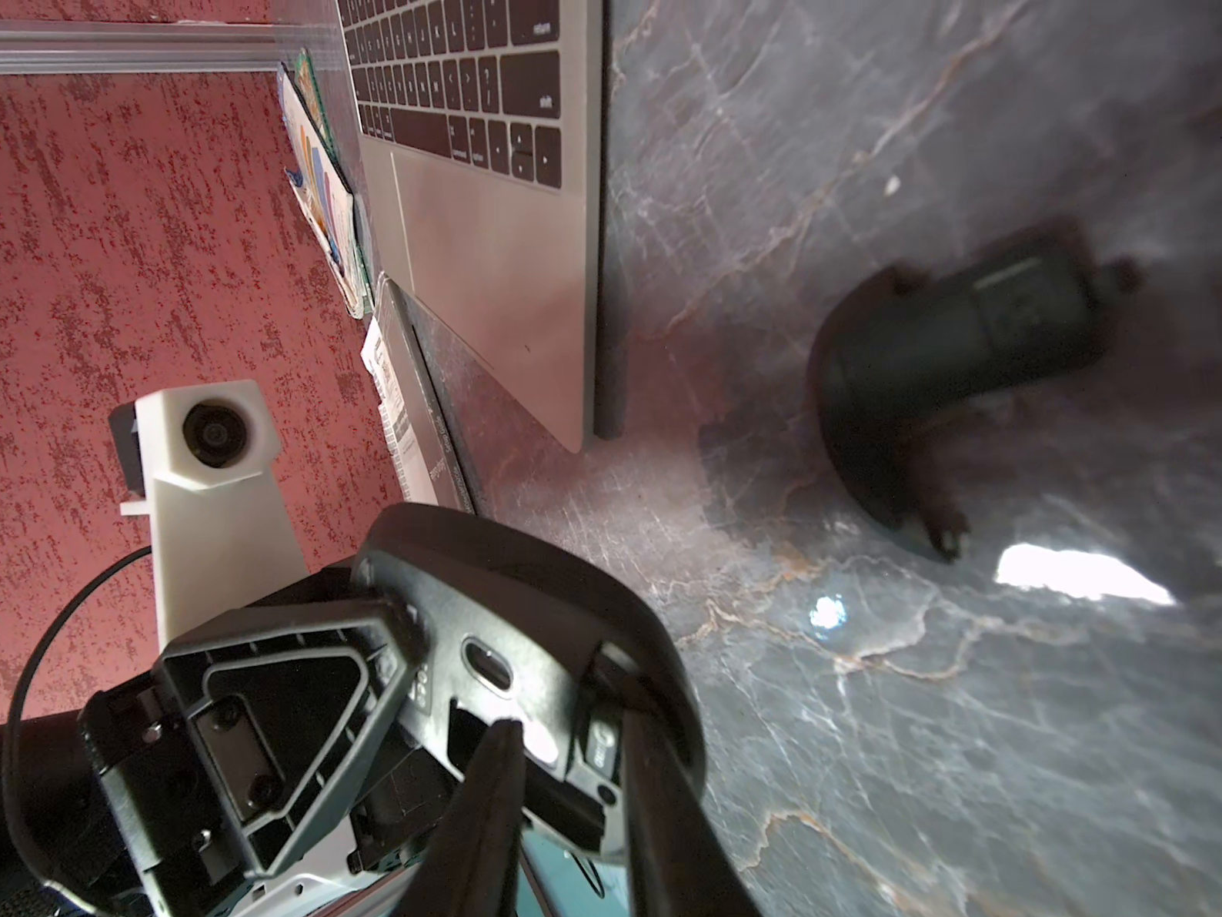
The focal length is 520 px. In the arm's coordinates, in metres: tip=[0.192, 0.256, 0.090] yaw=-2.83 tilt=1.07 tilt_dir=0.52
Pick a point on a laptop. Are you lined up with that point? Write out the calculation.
Laptop: pixel (474, 75)
Where the gripper would land if lowered vertically: (583, 737)
Offset right in the picture ≈ -0.189 m
Offset up in the picture ≈ 0.086 m
Picture right, in the arm's axes = (cos(yaw), sin(yaw)) = (cos(-2.83), sin(-2.83)) = (-0.952, -0.307)
Picture up, in the arm's axes = (-sin(yaw), cos(yaw)) = (0.307, -0.952)
Move = offset right * picture right + offset up * picture up = -0.189 * (-0.952, -0.307) + 0.086 * (0.307, -0.952) = (0.206, -0.024) m
New position = tip + move = (0.192, 0.256) + (0.206, -0.024) = (0.398, 0.232) m
Distance to move = sqrt(0.206^2 + (-0.024)^2) = 0.207 m
Lined up (within 0.02 m)? 0.207 >= 0.02, so no
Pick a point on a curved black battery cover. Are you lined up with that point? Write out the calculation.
Curved black battery cover: pixel (1002, 325)
Where the gripper would land if lowered vertically: (583, 737)
Offset right in the picture ≈ 0.005 m
Offset up in the picture ≈ 0.062 m
Picture right, in the arm's axes = (cos(yaw), sin(yaw)) = (cos(-2.83), sin(-2.83)) = (-0.952, -0.307)
Picture up, in the arm's axes = (-sin(yaw), cos(yaw)) = (0.307, -0.952)
Move = offset right * picture right + offset up * picture up = 0.005 * (-0.952, -0.307) + 0.062 * (0.307, -0.952) = (0.014, -0.061) m
New position = tip + move = (0.192, 0.256) + (0.014, -0.061) = (0.206, 0.195) m
Distance to move = sqrt(0.014^2 + (-0.061)^2) = 0.063 m
Lined up (within 0.02 m)? 0.063 >= 0.02, so no
